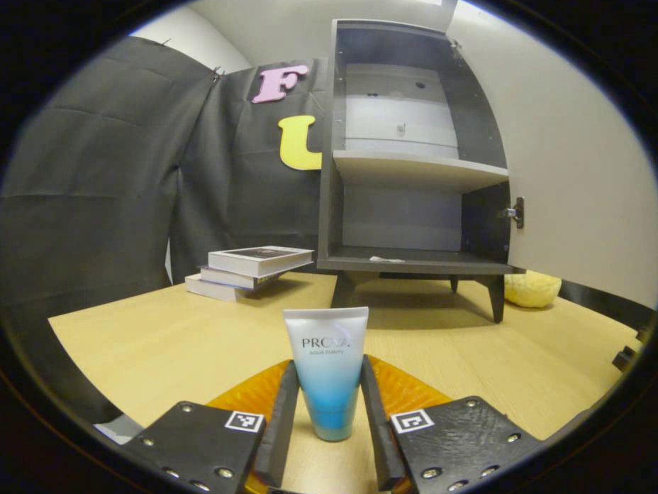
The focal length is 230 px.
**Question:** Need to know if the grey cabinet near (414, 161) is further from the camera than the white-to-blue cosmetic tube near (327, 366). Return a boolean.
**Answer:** true

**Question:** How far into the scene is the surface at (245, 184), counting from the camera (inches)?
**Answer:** 31.7 inches

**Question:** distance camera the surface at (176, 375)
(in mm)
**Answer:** 204 millimetres

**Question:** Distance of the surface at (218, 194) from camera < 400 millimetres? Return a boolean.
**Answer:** false

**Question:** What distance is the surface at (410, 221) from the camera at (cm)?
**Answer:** 61.8 centimetres

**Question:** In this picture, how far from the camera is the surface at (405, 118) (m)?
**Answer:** 0.608 metres

